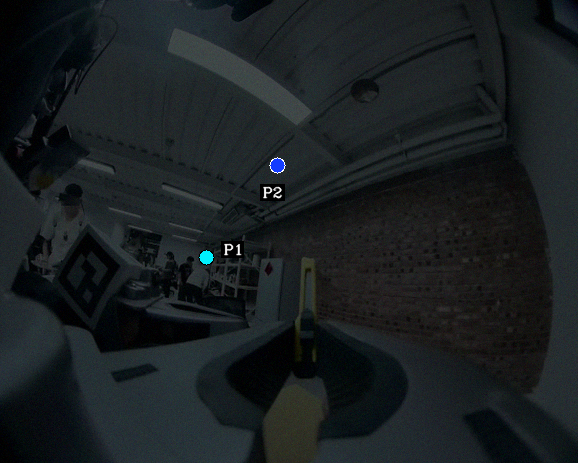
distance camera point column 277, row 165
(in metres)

2.20 m

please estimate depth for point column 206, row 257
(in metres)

5.16 m

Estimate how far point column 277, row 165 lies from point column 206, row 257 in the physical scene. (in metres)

4.38 m

